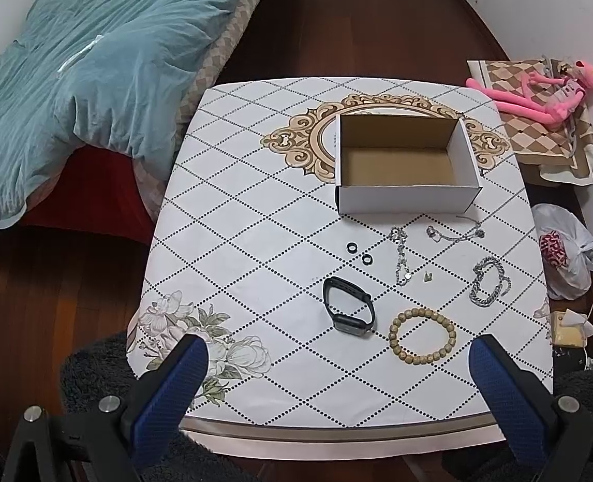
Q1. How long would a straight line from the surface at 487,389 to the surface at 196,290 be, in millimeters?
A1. around 380 mm

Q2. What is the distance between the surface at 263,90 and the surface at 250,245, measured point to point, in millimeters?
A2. around 314 mm

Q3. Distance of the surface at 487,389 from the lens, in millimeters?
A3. around 88 mm

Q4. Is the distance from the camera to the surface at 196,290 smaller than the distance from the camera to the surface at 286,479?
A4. yep

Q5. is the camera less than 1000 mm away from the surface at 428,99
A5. yep

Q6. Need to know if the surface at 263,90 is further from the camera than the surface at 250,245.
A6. yep

